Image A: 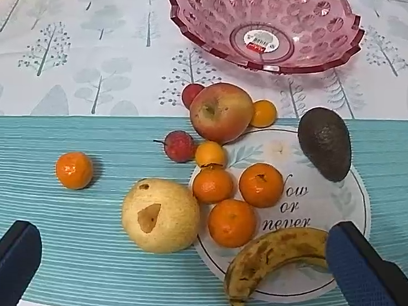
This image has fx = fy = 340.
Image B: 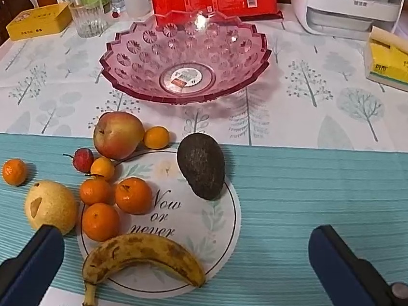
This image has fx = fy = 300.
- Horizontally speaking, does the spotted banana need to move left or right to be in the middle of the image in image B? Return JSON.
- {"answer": "right"}
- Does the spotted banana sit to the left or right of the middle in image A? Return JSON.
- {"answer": "right"}
